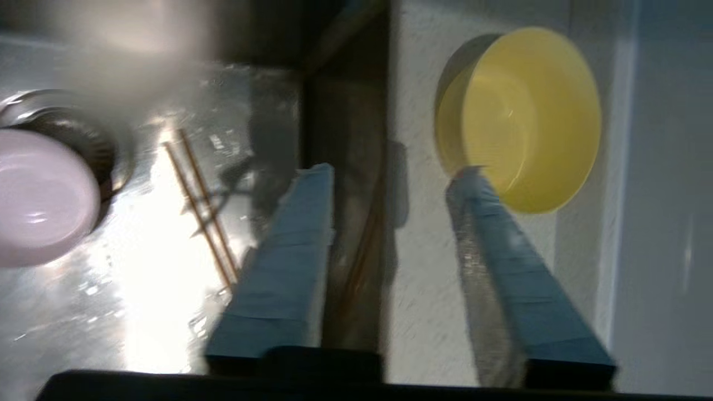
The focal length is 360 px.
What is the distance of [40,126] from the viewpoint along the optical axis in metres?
0.36

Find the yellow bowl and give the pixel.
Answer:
(529,117)

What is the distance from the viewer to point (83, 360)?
1.278 ft

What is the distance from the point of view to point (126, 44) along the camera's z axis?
37.4cm

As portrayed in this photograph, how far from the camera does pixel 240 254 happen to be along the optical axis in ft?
1.43

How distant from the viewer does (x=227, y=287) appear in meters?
0.43

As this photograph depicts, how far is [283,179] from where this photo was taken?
0.45m

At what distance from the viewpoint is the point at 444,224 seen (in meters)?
0.27
